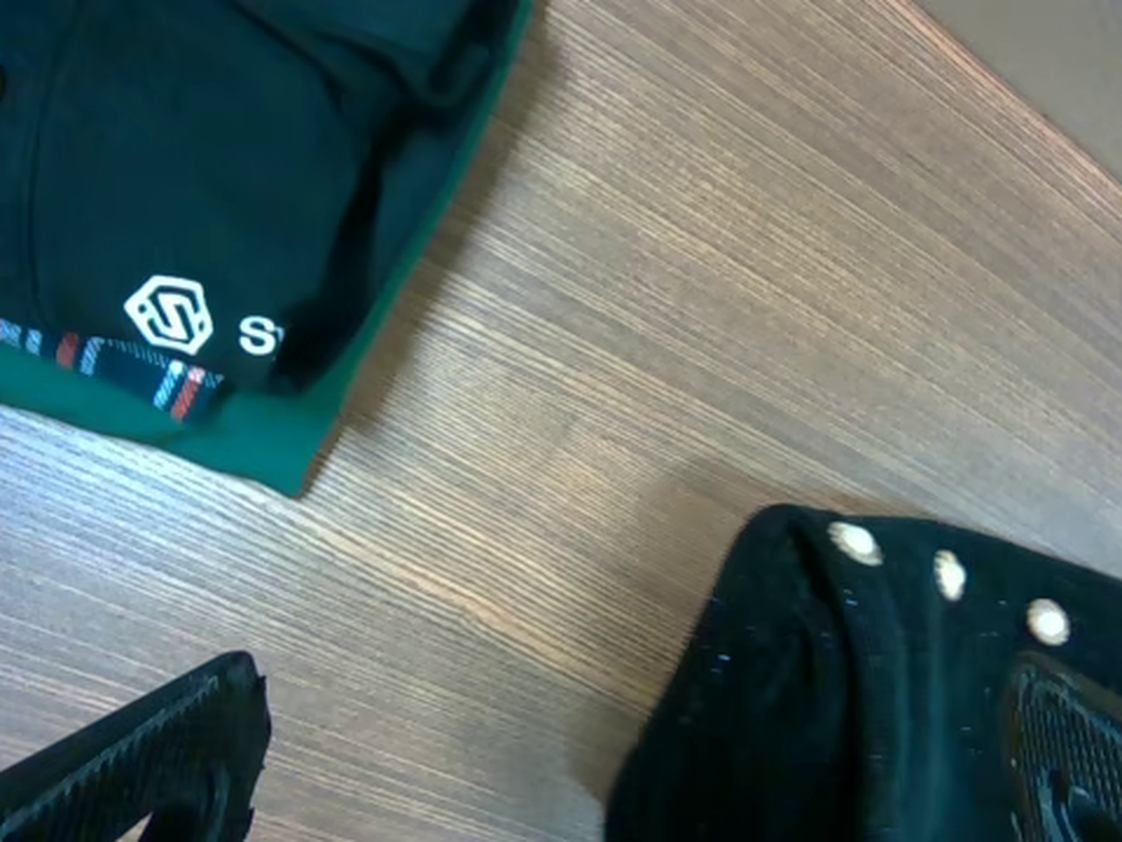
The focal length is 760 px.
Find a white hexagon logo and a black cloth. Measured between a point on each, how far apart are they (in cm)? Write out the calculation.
White hexagon logo: at (167, 305), depth ≈ 20.4 cm
Black cloth: at (141, 141), depth ≈ 19.8 cm
Offset across the image ≈ 4.2 cm
Depth offset = 20.4 − 19.8 = 0.6 cm
Total distance = √(offset across the image² + depth offset²) = √(4.2² + 0.6²) = 4.2 cm
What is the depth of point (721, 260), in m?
0.359
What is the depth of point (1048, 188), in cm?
42.1
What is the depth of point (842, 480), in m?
0.375
